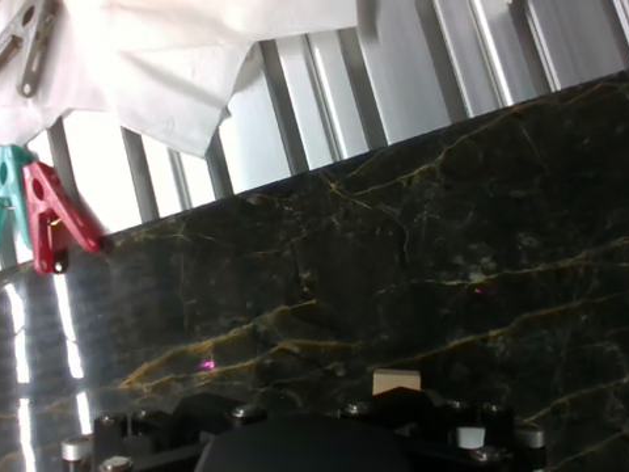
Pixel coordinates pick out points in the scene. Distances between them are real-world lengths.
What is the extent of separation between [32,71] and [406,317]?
222mm

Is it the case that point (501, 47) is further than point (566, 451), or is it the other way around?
point (501, 47)

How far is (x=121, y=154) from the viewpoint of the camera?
0.293 metres

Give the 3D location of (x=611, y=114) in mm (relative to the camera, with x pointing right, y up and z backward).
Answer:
(141, 58, -282)

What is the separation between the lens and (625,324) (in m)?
0.271

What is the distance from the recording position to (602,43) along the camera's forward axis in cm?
28.9

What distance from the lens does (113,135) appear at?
0.294 m

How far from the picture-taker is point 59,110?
297mm

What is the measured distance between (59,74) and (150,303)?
0.124 meters

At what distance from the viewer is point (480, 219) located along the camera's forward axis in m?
0.280

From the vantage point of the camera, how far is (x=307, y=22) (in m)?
0.289

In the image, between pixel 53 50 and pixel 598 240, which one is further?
pixel 53 50

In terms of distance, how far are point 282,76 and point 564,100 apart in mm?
137

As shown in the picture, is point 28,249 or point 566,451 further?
point 28,249

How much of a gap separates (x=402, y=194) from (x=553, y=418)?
4.79 inches

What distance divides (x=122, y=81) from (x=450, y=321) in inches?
7.78

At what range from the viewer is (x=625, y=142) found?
0.280m

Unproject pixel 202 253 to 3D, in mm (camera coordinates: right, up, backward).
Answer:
(-54, -8, -284)

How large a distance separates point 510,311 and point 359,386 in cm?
7.8

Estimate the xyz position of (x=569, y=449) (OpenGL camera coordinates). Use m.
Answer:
(0.114, -0.095, -0.266)

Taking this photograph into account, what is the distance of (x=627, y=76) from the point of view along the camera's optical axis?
285mm
